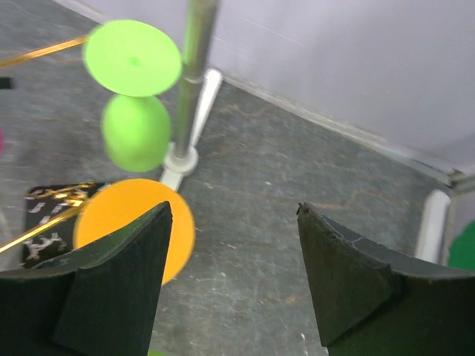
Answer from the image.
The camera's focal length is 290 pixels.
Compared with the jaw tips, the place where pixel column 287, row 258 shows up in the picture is lower.
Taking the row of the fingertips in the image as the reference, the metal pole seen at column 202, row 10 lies above it.
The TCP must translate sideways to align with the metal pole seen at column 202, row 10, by 2.1 cm left.
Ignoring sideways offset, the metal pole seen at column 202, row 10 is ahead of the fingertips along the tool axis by 12.4 cm.
